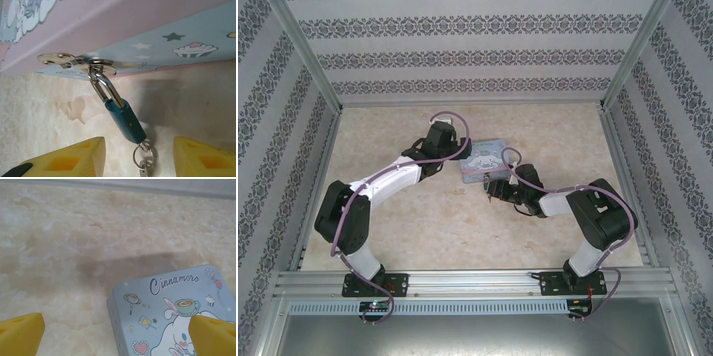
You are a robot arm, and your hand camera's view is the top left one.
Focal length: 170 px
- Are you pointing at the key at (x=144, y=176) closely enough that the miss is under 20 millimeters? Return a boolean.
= false
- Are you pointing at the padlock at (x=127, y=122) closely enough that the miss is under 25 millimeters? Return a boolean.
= true
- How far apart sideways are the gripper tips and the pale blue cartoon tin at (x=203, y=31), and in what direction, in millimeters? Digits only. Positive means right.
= 20
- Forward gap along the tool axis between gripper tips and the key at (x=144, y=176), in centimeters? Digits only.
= 0.6
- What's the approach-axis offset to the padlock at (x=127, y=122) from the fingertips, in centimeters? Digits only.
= 0.8
